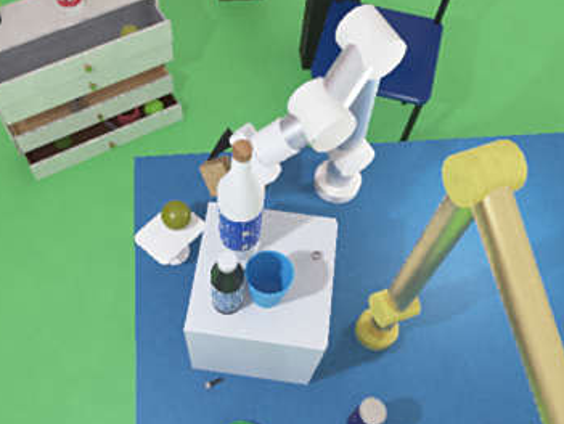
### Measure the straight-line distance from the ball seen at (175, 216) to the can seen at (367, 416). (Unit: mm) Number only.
558

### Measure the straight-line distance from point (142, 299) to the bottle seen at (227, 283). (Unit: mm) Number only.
454

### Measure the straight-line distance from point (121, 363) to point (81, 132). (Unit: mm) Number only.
1043

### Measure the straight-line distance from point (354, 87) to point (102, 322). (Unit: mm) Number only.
1463

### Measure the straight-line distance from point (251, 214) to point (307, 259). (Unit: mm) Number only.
202

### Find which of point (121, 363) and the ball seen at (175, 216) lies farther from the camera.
point (121, 363)

